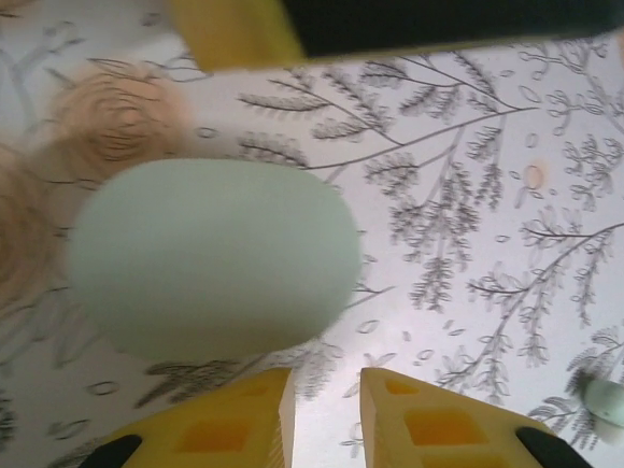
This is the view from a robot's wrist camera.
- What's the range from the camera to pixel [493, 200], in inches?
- ~6 in
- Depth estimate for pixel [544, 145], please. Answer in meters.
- ~0.16 m
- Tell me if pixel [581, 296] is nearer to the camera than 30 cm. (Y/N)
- Y
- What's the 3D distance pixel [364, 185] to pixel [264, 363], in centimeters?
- ~6 cm
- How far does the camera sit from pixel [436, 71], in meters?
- ~0.14 m
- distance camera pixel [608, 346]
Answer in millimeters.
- ~168 mm
